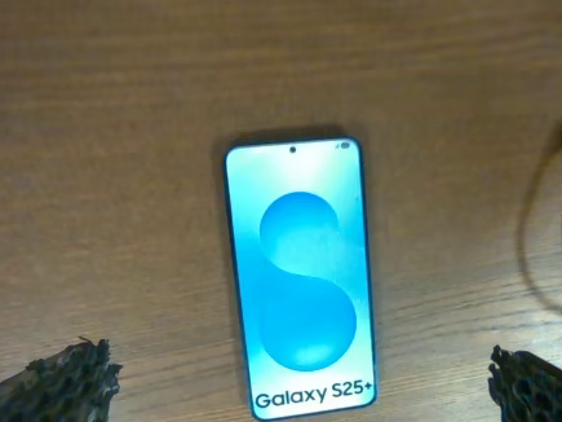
In camera coordinates, the spot at (x=191, y=184) has a depth of 9.3 in.
The z-distance from the camera to the spot at (x=96, y=282) is 9.3 in.
In camera coordinates, the spot at (x=346, y=232) has a depth of 9.2 in.
From the lens, the spot at (x=0, y=216) is about 9.1 in away.
The spot at (x=479, y=368) appears at a camera distance of 10.1 in.
The depth of the spot at (x=47, y=36) is 8.8 in.
The camera sees the spot at (x=348, y=377) at a depth of 9.5 in.
